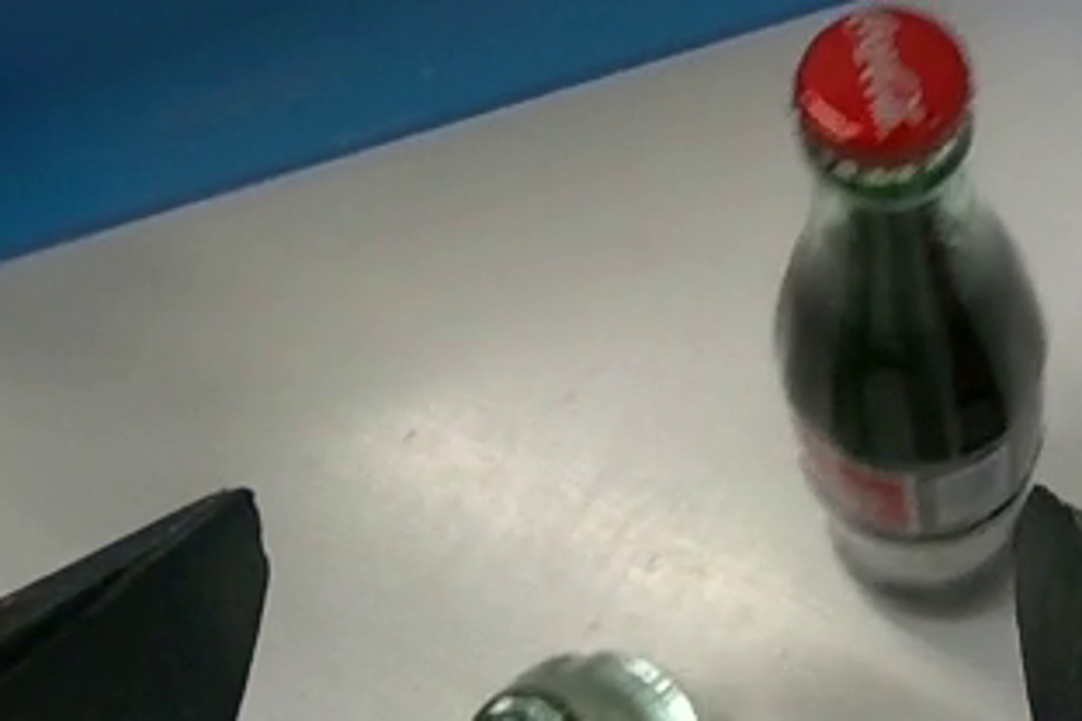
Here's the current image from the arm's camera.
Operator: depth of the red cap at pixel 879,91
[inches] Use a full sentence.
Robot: The estimated depth of the red cap at pixel 879,91 from the camera is 8.1 inches.
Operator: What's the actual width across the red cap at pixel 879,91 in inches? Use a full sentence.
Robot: The true width of the red cap at pixel 879,91 is 1.0 inches.
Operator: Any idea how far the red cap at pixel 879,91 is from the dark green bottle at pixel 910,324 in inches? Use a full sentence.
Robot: A string stretched from the red cap at pixel 879,91 to the dark green bottle at pixel 910,324 would measure 2.6 inches.
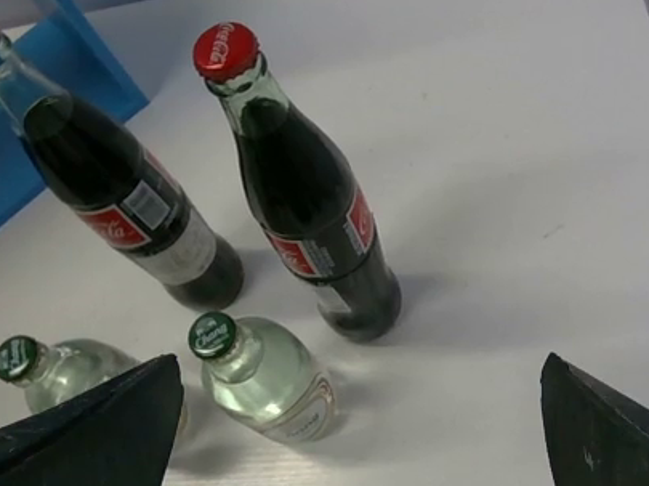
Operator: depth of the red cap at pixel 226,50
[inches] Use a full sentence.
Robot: The estimated depth of the red cap at pixel 226,50 from the camera is 9.9 inches.
